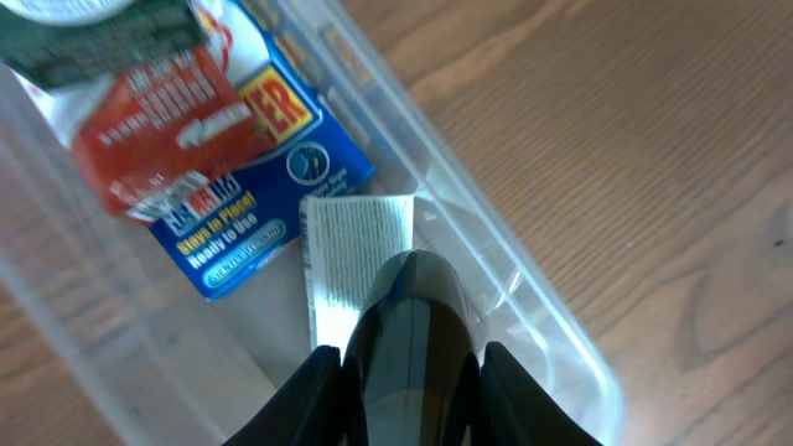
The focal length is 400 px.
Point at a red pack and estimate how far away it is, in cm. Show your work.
Pixel: (169, 131)
Endpoints: (87, 179), (233, 88)
Span in pixels = sqrt((233 - 87)**2 + (179 - 88)**2) = 172 px
Real span ~ 6.6 cm
Distance from the camera = focal length * real span / span in pixels = 400 * 6.6 / 172 = 15.3 cm
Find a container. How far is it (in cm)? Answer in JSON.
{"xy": [180, 359], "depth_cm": 21.4}
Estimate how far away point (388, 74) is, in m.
0.238
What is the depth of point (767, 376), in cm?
24.9
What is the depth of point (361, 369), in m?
0.080
